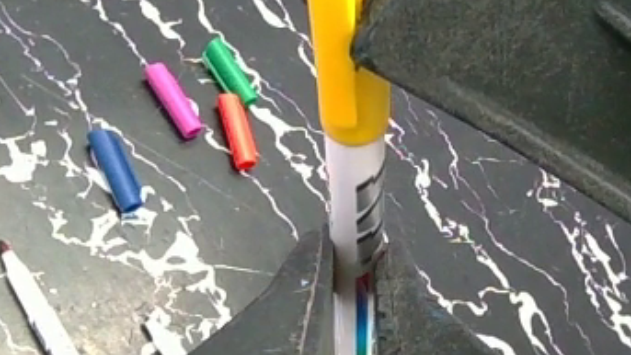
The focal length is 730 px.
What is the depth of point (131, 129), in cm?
36.3
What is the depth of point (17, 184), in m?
0.321
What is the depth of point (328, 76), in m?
0.104
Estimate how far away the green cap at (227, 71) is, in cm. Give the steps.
Actual size ≈ 4.1 cm
Edges: (210, 43), (248, 104)
Size in pixels = √((248 − 210)² + (104 − 43)²) = 72 px
Depth = focal length × actual size ÷ size in pixels = 730 × 4.1 ÷ 72 = 41.6 cm
